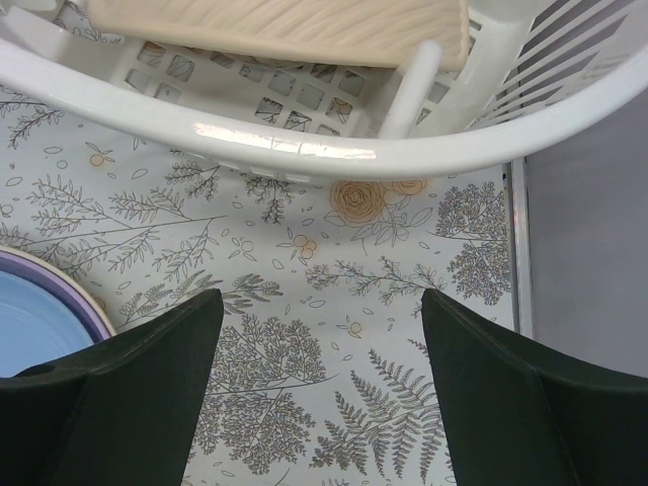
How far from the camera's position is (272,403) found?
27.1cm

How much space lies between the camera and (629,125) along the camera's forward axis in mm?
256

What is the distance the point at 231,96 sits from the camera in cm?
27.3

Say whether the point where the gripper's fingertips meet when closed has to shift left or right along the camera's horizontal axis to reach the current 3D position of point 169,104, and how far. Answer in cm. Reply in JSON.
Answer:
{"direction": "left", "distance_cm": 4.3}

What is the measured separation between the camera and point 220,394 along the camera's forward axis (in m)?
0.268

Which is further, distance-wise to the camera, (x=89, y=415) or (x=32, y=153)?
(x=32, y=153)

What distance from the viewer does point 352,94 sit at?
0.923 ft

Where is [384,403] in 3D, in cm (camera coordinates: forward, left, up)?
(27.9, -4.2, -11.0)

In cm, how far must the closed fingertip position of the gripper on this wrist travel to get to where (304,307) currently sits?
13.0

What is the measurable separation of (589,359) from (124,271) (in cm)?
32.9

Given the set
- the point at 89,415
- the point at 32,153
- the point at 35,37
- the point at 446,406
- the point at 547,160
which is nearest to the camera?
the point at 89,415

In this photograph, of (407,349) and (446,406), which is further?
(407,349)

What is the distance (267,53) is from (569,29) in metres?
0.169

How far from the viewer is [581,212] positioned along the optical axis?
28.8 centimetres

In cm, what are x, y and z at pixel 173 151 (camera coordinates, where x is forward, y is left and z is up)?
(27.2, 10.3, 6.6)

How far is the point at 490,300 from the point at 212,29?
0.821ft

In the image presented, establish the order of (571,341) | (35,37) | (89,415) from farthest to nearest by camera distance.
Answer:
(571,341)
(35,37)
(89,415)

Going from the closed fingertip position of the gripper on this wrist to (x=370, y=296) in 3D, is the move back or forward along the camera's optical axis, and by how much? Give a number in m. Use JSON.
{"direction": "forward", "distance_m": 0.133}

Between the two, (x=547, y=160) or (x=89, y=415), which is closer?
(x=89, y=415)

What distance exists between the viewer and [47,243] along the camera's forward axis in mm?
260

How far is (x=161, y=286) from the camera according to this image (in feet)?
0.876

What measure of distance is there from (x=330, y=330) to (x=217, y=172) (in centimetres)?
13.5

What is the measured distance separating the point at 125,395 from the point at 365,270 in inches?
8.51

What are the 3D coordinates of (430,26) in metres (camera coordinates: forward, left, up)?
(0.231, -0.062, 0.129)

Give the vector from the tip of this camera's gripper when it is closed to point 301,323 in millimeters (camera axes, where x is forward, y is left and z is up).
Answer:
(127, 15, -33)

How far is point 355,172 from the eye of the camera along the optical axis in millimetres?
120
